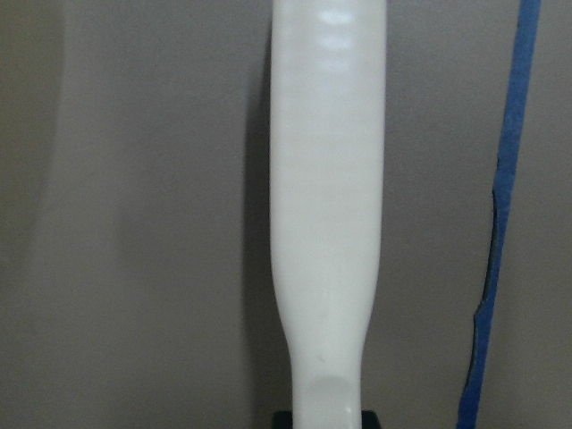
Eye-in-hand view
The depth at the spot at pixel column 95, row 343 is 9 in.
Seen from the camera, the spot at pixel column 131, row 329 lies at a depth of 9 in.
Looking through the camera, the spot at pixel column 89, row 414 is about 9 in away.
Out of the spot at pixel column 326, row 46 and the spot at pixel column 472, row 143, the one further from the camera is the spot at pixel column 472, row 143.
The distance from the spot at pixel column 95, row 343 to the spot at pixel column 470, row 264 is 8 in.
The spot at pixel column 470, row 264 sits 8 in from the camera.
